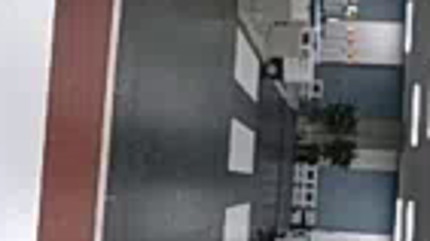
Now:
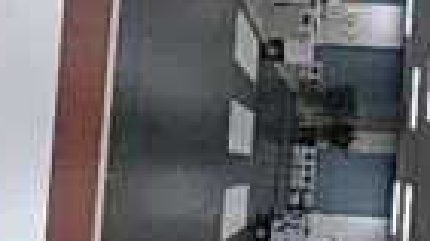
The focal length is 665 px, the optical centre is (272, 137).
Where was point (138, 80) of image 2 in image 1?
[137, 100]
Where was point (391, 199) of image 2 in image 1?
[393, 217]
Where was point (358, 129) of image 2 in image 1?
[359, 147]
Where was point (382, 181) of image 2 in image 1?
[384, 199]
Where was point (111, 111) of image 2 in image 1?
[110, 131]
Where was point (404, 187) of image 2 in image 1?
[406, 204]
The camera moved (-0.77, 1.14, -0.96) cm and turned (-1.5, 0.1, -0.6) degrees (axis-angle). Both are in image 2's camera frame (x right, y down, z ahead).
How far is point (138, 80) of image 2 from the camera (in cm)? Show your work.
Match in image 1: (137, 100)
Lens distortion: small
Without the rotation = (137, 100) rotated by (1.5, -0.1, 0.6) degrees = (136, 81)
Parallax in x = 136 − 138 = -2 px, too small to triangulate
Depth by eye ≈ 367.2 cm
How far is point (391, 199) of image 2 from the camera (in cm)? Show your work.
Match in image 1: (393, 217)
Lens distortion: small
Without the rotation = (393, 217) rotated by (1.5, -0.1, 0.6) degrees = (391, 201)
Parallax in y = 201 − 199 = 2 px, too small to triangulate
Depth by eye ≈ 1005.0 cm
